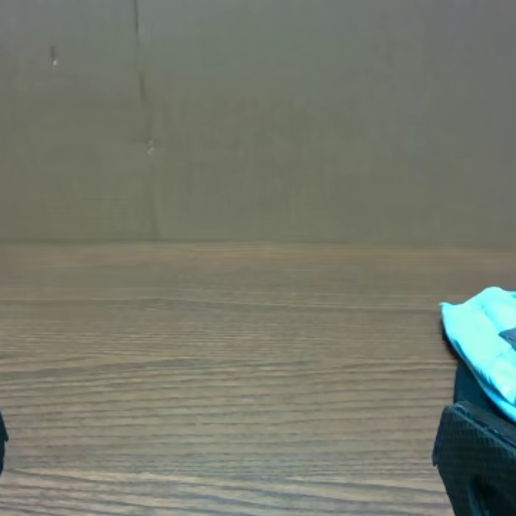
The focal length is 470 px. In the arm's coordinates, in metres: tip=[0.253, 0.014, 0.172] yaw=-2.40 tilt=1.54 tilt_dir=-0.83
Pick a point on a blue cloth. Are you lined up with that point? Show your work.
Blue cloth: at (502, 310)
Where the gripper would land if lowered vertically: below the image
Offset right in the image ≈ 0.267 m
Offset up in the image ≈ 0.306 m
Image right, in the arm's axes = (cos(yaw), sin(yaw)) = (cos(-2.40), sin(-2.40)) = (-0.737, -0.675)
Image up, in the arm's axes = (-sin(yaw), cos(yaw)) = (0.675, -0.737)
Move = offset right × image right + offset up × image up = 0.267 × (-0.737, -0.675) + 0.306 × (0.675, -0.737) = (0.010, -0.406) m
Goal = tip + move = (0.253, 0.014) + (0.010, -0.406) = (0.263, -0.392) m
Distance to move = √(0.010² + (-0.406)²) = 0.406 m
Lined up (within 0.02 m)? 0.406 ≥ 0.02, so no
